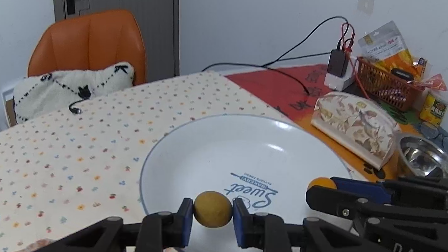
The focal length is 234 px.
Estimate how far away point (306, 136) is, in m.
0.27
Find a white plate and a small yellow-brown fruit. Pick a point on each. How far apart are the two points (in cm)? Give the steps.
White plate: at (203, 155), depth: about 27.1 cm
Small yellow-brown fruit: at (212, 209), depth: about 14.0 cm
Difference in the image plane: about 3.2 cm
Depth difference = 27.1 - 14.0 = 13.1 cm
Straight-line distance = sqrt(difference in the image plane^2 + depth difference^2) = sqrt(3.2^2 + 13.1^2) = 13.5 cm
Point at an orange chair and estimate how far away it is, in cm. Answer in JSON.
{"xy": [91, 43], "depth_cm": 73.1}
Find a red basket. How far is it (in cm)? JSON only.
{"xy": [382, 84], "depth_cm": 49.7}
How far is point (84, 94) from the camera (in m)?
0.68
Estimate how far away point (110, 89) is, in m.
0.69
